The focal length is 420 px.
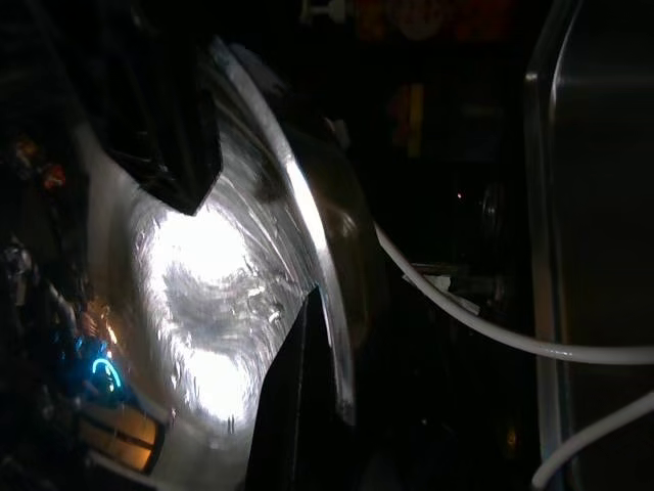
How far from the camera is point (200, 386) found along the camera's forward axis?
0.160 m

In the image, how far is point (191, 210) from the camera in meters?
0.090

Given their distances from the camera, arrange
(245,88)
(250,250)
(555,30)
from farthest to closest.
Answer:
(555,30), (250,250), (245,88)

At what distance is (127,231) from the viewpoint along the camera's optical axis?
157mm

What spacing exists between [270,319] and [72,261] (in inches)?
3.52

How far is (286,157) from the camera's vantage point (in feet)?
0.223

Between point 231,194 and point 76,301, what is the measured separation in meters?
0.091

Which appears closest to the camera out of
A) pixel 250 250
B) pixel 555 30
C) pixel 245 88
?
pixel 245 88

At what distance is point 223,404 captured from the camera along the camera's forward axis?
149 mm

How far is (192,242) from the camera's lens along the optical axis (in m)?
0.151

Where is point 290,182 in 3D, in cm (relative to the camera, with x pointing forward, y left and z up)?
(6.8, 0.7, 1.0)

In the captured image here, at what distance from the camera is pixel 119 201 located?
0.155 meters

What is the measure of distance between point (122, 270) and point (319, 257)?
124 millimetres

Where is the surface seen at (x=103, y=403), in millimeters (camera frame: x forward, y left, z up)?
(172, 96, -67)

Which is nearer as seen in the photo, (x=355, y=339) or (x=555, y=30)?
(x=355, y=339)

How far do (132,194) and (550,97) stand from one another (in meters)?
0.466

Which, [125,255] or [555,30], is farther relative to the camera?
[555,30]

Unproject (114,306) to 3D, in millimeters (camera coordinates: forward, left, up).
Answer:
(170, 90, -26)

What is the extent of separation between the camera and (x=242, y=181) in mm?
117

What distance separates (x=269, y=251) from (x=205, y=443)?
0.080m

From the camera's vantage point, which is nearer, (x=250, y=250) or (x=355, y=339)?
(x=355, y=339)

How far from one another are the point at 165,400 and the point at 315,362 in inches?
5.11

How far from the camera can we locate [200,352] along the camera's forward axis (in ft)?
0.536
